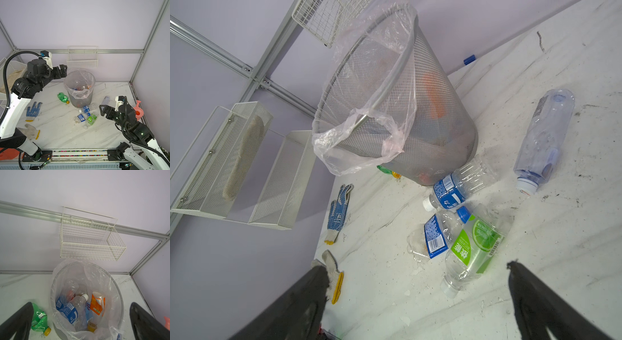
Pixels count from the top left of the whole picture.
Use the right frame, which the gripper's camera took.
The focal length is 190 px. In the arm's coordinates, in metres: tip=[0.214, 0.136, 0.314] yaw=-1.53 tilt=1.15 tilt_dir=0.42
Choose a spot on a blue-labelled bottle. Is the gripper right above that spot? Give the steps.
Blue-labelled bottle: pixel (458, 188)
Going straight down, the gripper lands at: (539, 281)
Offset right in the image ≈ -0.087 m
Offset up in the image ≈ 0.152 m
Image right, in the arm's axes = (cos(yaw), sin(yaw)) = (cos(-1.53), sin(-1.53)) = (0.041, -0.999)
Image up, in the arm's axes = (-sin(yaw), cos(yaw)) = (0.999, 0.041)
Move = offset right × image right + offset up × image up = -0.087 × (0.041, -0.999) + 0.152 × (0.999, 0.041) = (0.148, 0.093) m
New position = tip + move = (0.214, 0.136) + (0.148, 0.093) = (0.362, 0.229) m
Distance to move = √(0.148² + 0.093²) = 0.175 m
Lined up (within 0.02 m)? 0.175 ≥ 0.02, so no
